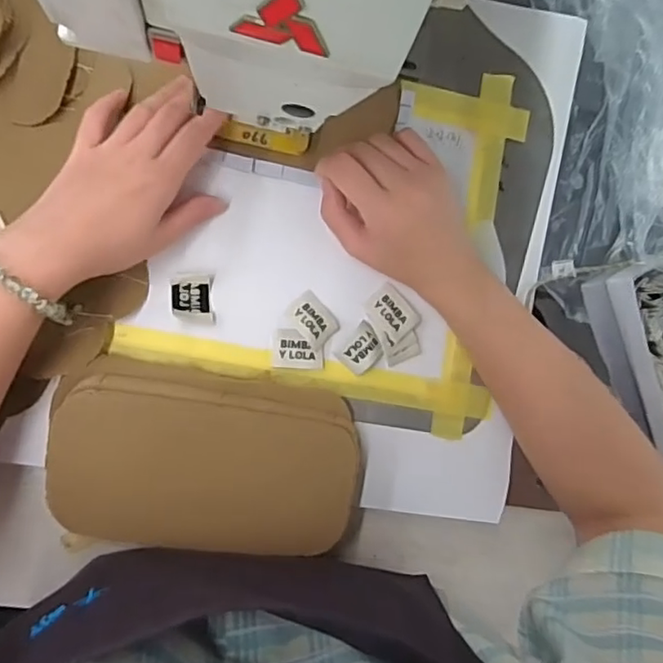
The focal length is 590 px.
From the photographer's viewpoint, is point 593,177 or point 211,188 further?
point 593,177

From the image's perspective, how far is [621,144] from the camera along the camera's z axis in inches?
18.92

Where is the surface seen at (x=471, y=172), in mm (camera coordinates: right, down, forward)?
(106, -120, 448)

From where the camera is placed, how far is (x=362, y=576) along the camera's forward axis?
397 mm

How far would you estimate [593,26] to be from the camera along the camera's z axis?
1.672 ft

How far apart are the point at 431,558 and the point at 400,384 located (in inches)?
5.70

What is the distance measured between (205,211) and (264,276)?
0.197 ft

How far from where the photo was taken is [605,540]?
357 millimetres

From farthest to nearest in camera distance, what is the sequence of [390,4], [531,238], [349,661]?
[531,238]
[349,661]
[390,4]

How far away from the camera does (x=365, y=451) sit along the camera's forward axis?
0.435 metres

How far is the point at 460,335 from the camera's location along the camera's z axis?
1.371 ft

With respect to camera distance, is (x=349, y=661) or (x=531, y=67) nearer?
(x=349, y=661)

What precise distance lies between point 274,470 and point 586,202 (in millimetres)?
343

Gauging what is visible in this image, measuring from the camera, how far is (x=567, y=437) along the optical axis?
384 millimetres

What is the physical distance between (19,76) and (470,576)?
479 mm

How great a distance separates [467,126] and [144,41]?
256mm

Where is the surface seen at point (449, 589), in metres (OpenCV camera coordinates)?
(0.092, 0.202, 0.463)

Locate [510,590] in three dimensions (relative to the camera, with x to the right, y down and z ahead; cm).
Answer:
(14.1, 20.3, 46.3)

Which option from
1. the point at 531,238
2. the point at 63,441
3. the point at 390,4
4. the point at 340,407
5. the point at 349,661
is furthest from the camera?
the point at 531,238

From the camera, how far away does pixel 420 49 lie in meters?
0.430

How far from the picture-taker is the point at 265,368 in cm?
41.7

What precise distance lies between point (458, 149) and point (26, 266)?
0.308m

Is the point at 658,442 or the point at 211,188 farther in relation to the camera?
the point at 658,442
